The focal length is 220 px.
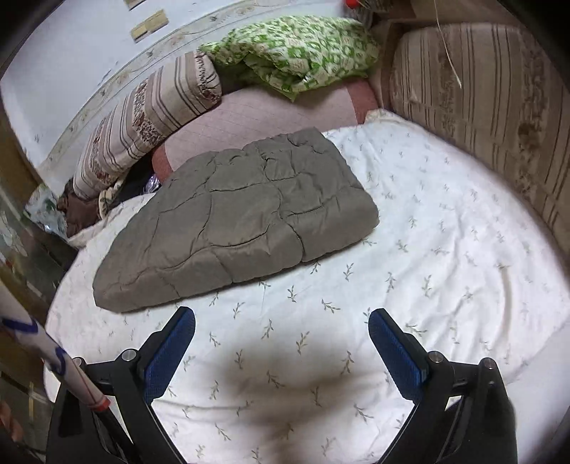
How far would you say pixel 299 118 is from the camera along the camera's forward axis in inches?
23.11

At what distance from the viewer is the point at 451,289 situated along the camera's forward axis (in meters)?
0.190

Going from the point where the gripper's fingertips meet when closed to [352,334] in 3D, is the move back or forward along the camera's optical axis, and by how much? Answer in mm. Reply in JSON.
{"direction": "forward", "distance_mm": 87}

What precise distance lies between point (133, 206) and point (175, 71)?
0.516 meters

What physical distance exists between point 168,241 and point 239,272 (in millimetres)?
111

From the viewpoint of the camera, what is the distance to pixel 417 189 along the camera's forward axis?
12.80 inches

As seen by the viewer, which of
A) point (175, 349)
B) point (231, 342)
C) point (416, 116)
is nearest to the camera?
point (175, 349)

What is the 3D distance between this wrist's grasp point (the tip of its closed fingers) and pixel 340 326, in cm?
13.1

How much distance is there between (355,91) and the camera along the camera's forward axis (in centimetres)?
54.9

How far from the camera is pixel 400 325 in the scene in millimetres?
198

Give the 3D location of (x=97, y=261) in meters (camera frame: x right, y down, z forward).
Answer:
(-0.648, 0.058, 0.556)

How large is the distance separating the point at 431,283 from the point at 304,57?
0.577 m

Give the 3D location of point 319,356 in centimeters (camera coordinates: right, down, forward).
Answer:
(4.0, 12.2, 21.3)

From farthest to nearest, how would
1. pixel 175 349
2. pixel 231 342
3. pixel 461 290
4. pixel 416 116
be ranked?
pixel 416 116
pixel 231 342
pixel 461 290
pixel 175 349

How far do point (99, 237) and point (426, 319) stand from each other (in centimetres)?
101.1

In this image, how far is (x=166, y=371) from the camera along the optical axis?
7.1 centimetres

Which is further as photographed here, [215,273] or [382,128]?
[382,128]

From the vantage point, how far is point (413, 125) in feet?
1.578

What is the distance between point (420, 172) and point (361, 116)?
36.7cm

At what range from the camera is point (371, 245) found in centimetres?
28.8

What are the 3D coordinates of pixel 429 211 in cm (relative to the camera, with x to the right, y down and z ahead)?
(23.2, -5.1, 28.4)

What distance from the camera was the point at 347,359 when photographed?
199 millimetres

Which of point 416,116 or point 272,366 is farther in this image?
point 416,116

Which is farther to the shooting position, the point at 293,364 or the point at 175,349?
the point at 293,364

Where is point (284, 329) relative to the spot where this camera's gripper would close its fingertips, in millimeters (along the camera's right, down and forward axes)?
(1, 67, 122)

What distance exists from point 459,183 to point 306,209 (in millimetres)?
314

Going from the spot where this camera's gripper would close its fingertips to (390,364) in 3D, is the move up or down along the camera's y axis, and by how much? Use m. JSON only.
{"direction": "down", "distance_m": 0.018}
